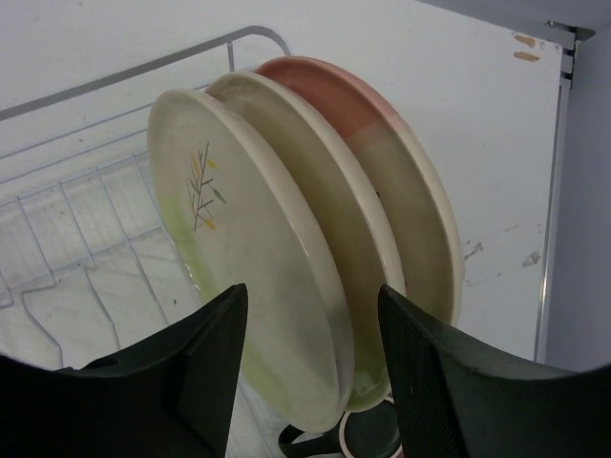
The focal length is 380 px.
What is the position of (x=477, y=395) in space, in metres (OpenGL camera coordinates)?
(0.024, -0.023, -0.054)

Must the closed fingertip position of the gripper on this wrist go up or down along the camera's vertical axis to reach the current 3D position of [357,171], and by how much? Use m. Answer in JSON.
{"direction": "up", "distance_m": 0.044}

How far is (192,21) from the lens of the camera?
1.119ft

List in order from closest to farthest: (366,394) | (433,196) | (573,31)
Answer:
(433,196), (366,394), (573,31)

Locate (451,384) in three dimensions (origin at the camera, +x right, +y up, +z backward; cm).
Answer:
(2.4, -2.6, -6.5)

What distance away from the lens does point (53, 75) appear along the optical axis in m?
0.315

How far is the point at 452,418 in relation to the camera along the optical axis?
0.212 ft

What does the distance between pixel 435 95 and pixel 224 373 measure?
0.363m

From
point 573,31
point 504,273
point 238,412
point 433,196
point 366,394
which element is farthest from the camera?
point 573,31

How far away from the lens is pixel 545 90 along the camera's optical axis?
41.2cm

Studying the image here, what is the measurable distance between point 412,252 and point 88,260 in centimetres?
27.0

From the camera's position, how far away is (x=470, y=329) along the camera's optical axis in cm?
37.3

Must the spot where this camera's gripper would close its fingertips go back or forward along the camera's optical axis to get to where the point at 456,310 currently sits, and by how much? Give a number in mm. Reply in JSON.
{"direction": "forward", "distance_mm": 21}

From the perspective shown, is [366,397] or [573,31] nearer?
[366,397]

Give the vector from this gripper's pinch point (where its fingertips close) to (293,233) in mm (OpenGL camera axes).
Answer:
(-6, 19, 7)

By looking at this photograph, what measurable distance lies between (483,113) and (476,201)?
0.096 metres

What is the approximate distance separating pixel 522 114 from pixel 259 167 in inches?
14.71

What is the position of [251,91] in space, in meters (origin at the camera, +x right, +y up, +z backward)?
(-0.030, 0.070, -0.181)

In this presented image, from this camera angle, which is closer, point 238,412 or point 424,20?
point 238,412

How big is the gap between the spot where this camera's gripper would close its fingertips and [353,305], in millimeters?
28

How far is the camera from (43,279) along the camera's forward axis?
0.993 ft

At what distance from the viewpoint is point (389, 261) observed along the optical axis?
0.485 ft

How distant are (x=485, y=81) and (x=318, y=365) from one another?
363 mm

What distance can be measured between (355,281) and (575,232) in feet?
1.214

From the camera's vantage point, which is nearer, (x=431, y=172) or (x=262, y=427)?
(x=431, y=172)

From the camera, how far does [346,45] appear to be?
1.213 ft

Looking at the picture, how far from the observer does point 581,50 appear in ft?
1.469
